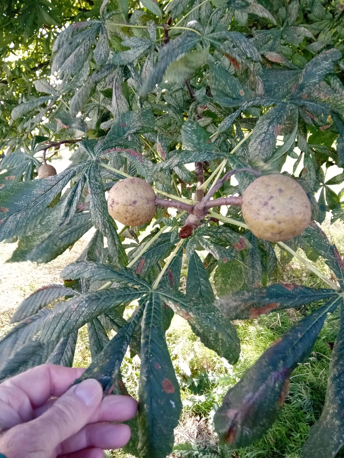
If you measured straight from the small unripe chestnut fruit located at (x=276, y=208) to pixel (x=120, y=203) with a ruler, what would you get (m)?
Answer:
About 0.105 meters, straight-line.
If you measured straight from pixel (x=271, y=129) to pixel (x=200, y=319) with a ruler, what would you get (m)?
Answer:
About 0.170 meters, straight-line.
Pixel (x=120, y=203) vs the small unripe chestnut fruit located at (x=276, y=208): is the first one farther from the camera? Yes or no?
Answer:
yes
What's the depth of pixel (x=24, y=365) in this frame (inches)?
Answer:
Approximately 14.1 inches.
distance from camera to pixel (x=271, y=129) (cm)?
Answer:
About 34.7 centimeters from the camera.
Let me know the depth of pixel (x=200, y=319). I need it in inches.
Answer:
That's 11.8 inches.
